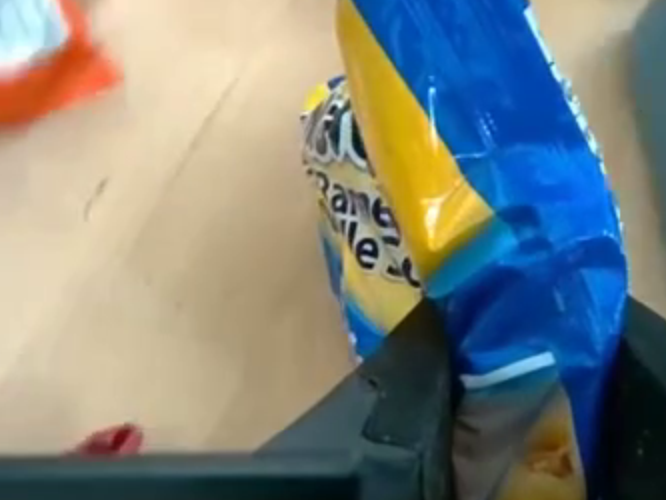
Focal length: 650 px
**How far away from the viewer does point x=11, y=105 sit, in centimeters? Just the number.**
19.1

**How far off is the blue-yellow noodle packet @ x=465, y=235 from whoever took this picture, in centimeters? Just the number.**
8.0

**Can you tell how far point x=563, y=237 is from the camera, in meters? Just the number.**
0.076

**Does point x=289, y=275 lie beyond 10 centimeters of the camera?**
Yes.

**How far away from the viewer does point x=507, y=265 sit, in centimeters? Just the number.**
7.7

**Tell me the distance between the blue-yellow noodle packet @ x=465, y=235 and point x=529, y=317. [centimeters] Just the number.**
1.3

